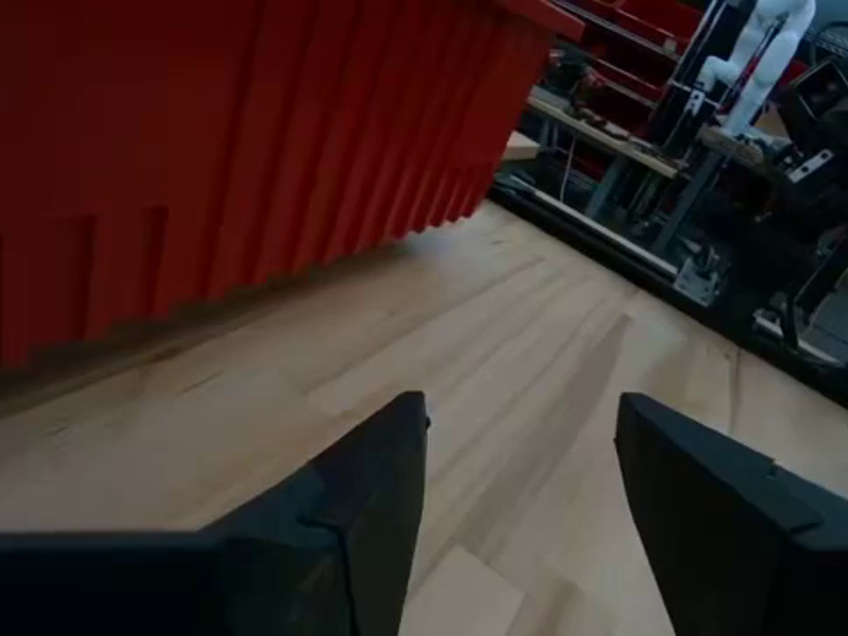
Query: Is the red crate seen at (179, 147) less than 50cm away from the gripper tips or not?
Result: yep
